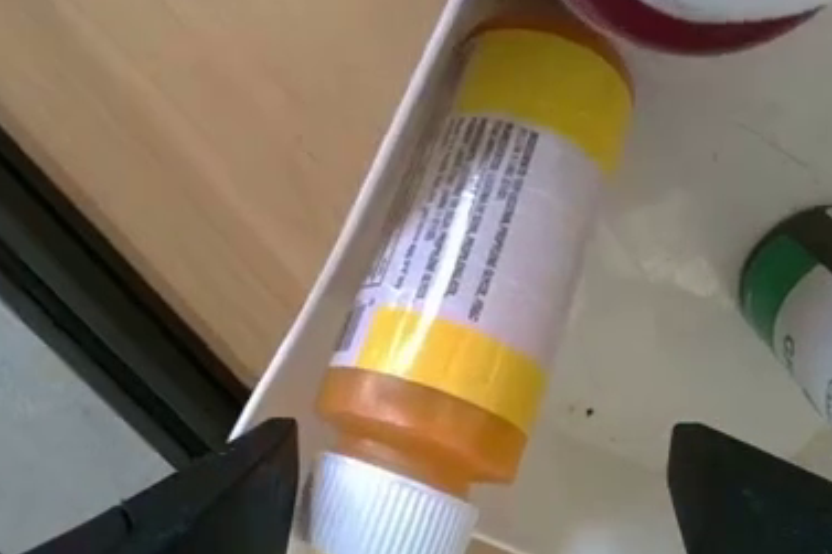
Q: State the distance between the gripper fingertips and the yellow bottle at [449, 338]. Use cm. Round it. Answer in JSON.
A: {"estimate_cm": 2}
